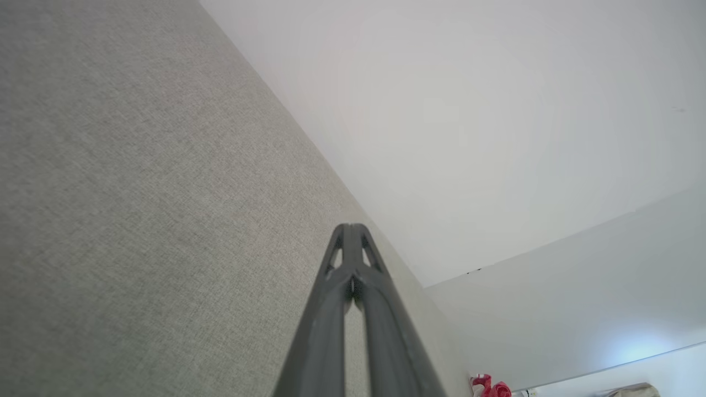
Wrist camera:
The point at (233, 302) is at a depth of 18.6 cm.
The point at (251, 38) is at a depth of 53.8 cm.
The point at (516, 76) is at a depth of 54.4 cm.
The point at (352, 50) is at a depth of 54.5 cm.
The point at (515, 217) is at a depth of 74.1 cm.
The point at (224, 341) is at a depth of 17.0 cm.
